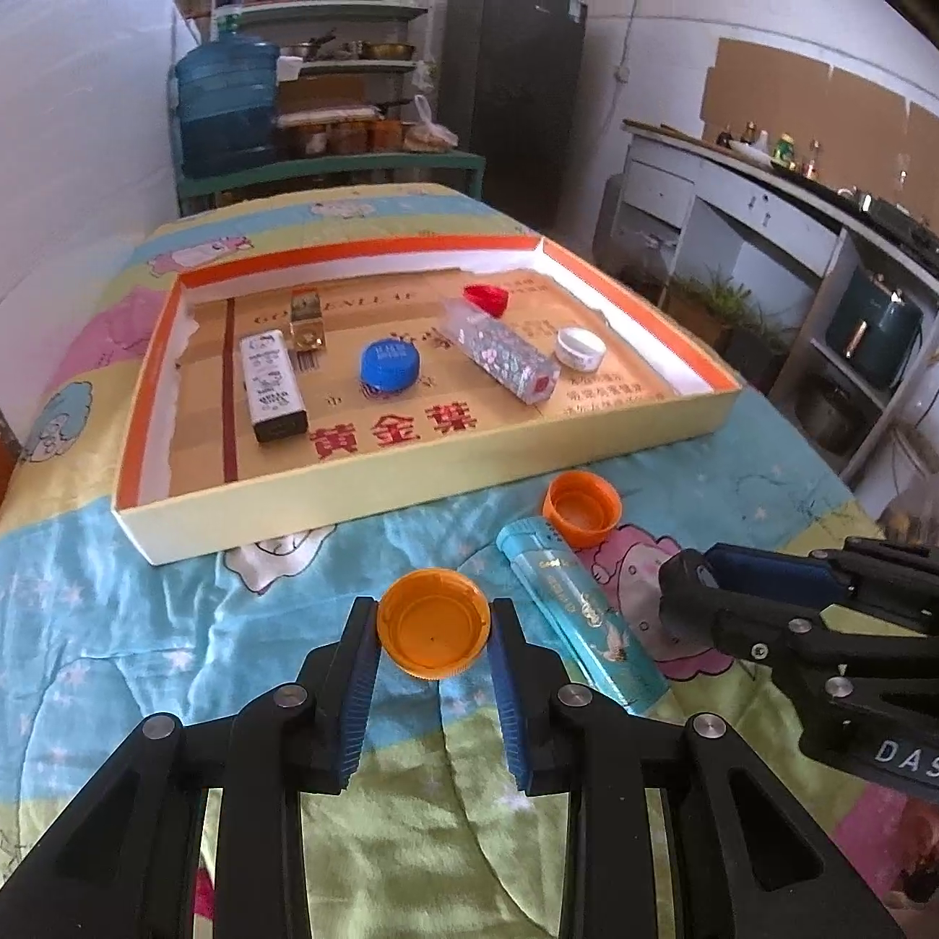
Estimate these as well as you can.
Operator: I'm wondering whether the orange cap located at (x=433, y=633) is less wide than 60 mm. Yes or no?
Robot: Yes
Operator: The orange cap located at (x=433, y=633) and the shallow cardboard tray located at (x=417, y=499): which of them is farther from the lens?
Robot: The shallow cardboard tray
